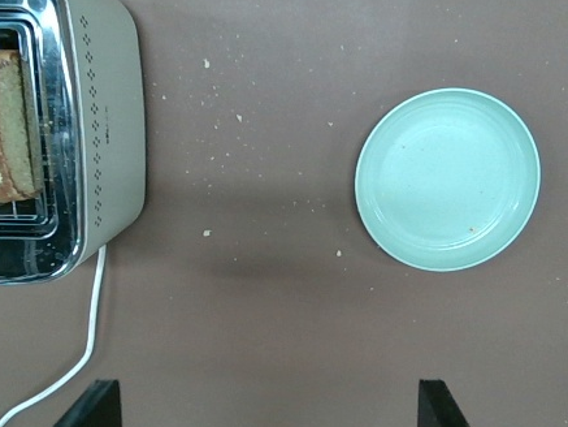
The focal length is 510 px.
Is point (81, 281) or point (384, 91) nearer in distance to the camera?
point (384, 91)

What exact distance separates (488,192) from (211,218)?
309mm

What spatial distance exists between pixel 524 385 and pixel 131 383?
0.481 meters

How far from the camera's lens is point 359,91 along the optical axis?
1.743 ft

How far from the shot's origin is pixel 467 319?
59.1 cm

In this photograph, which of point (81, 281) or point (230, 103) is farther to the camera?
point (81, 281)

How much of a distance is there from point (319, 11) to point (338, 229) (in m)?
0.235

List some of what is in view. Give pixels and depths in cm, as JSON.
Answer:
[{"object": "toaster", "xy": [107, 116], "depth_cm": 42.6}, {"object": "pale green plate", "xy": [447, 179], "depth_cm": 54.6}]

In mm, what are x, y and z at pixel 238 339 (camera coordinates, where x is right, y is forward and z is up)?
(-53, 606, -149)

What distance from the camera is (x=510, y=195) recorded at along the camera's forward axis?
1.784 ft

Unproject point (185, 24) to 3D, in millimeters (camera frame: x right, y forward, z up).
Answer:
(-102, 520, 196)

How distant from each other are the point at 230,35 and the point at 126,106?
134mm

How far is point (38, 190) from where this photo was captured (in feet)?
1.244

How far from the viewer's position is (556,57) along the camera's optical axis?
1.689ft

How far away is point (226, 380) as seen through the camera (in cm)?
62.0

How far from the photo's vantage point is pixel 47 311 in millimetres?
604

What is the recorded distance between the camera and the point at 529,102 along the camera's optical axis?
0.527 m

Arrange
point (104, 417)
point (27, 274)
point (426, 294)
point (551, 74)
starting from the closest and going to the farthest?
1. point (104, 417)
2. point (27, 274)
3. point (551, 74)
4. point (426, 294)
